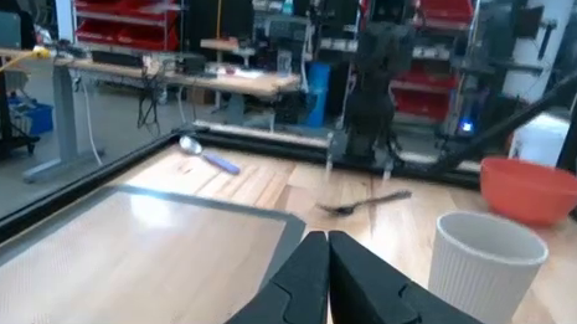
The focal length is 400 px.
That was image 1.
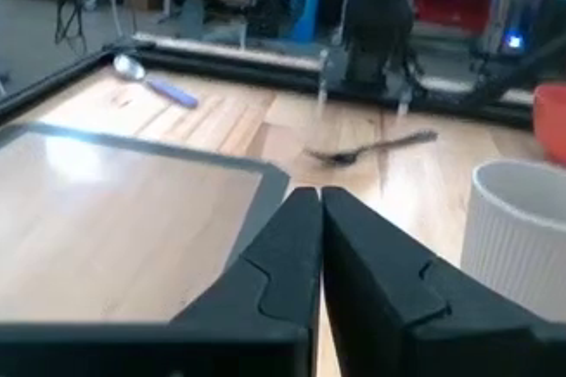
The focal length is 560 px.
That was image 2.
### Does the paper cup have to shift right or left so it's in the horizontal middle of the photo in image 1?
left

